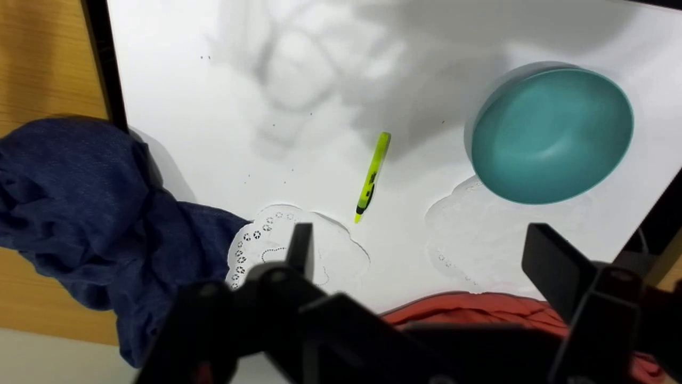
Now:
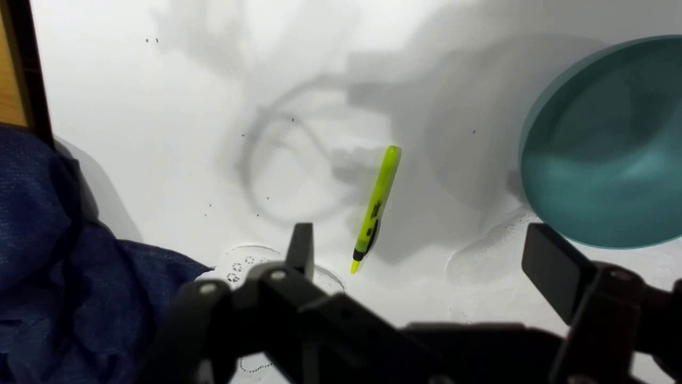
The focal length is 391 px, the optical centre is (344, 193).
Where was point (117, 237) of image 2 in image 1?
[177, 199]
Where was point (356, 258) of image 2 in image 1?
[358, 212]
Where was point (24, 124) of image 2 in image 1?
[106, 117]
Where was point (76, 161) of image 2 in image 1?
[146, 144]
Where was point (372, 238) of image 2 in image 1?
[370, 198]
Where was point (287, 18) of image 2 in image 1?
[307, 42]
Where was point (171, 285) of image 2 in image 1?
[221, 234]
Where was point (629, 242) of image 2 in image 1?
[544, 199]
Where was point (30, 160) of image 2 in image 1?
[119, 147]
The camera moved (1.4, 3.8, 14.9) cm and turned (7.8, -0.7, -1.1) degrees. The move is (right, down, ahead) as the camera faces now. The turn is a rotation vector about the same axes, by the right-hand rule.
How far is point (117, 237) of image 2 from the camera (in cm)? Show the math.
Match in image 1: (177, 199)
Lens distortion: small
With the camera's turn undone = (177, 199) rotated by (-7.8, 0.7, 1.1) degrees = (180, 249)
Disparity in x = 180 - 117 = 63 px
Pixels from centre = 180 - 344 = -164 px
Depth = (focal length * move right - pixels from centre * move ahead) / disparity = (391 * 1.4 - (-164) * 14.9) / 63 = (547.4 - (-2443.6)) / 63 = 2991 / 63 = 47.5 cm
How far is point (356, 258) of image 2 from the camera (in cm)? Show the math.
Match in image 1: (358, 212)
Lens distortion: small
With the camera's turn undone = (358, 212) rotated by (-7.8, 0.7, 1.1) degrees = (362, 266)
Disparity in y = 266 - 258 = 8 px, too small to triangulate
Depth by eye ≈ 42.7 cm
